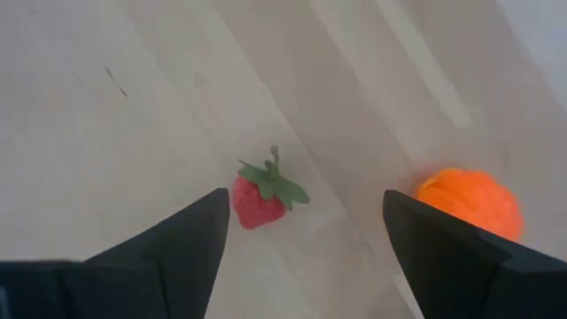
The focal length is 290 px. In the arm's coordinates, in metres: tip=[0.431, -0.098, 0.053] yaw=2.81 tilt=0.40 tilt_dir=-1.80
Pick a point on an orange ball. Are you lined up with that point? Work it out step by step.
Orange ball: at (469, 203)
Going straight down, the gripper lands at: (305, 194)
Offset right in the image ≈ 0.081 m
Offset up in the image ≈ -0.003 m
Image right, in the arm's axes = (cos(yaw), sin(yaw)) = (cos(2.81), sin(2.81)) = (-0.946, 0.326)
Image up, in the arm's axes = (-sin(yaw), cos(yaw)) = (-0.326, -0.946)
Move = offset right × image right + offset up × image up = 0.081 × (-0.946, 0.326) + (-0.003) × (-0.326, -0.946) = (-0.076, 0.029) m
New position = tip + move = (0.431, -0.098) + (-0.076, 0.029) = (0.355, -0.069) m
Distance to move = √((-0.076)² + 0.029²) = 0.081 m
Lined up (within 0.02 m)? 0.081 ≥ 0.02, so no
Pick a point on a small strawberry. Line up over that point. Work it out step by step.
Small strawberry: at (259, 199)
Going straight down, the gripper lands at: (305, 194)
Offset right in the image ≈ -0.026 m
Offset up in the image ≈ -0.002 m
Image right, in the arm's axes = (cos(yaw), sin(yaw)) = (cos(2.81), sin(2.81)) = (-0.946, 0.326)
Image up, in the arm's axes = (-sin(yaw), cos(yaw)) = (-0.326, -0.946)
Move = offset right × image right + offset up × image up = -0.026 × (-0.946, 0.326) + (-0.002) × (-0.326, -0.946) = (0.025, -0.007) m
New position = tip + move = (0.431, -0.098) + (0.025, -0.007) = (0.456, -0.105) m
Distance to move = √(0.025² + (-0.007)²) = 0.026 m
Lined up already (within 0.02 m)? 0.026 ≥ 0.02, so no
